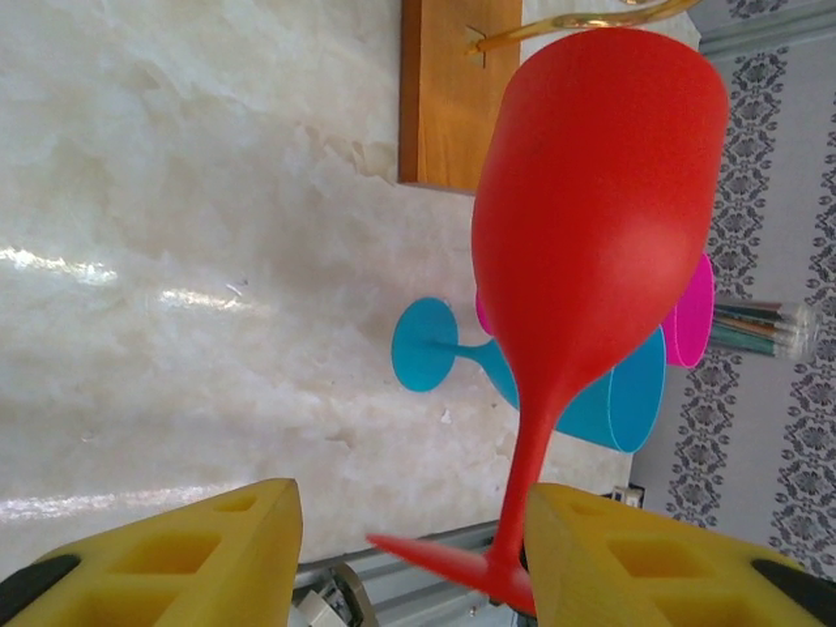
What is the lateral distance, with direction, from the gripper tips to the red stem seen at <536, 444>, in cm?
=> right 3.5
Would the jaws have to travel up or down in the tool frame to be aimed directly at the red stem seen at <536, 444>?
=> down
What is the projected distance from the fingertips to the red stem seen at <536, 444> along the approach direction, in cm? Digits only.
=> 4.8
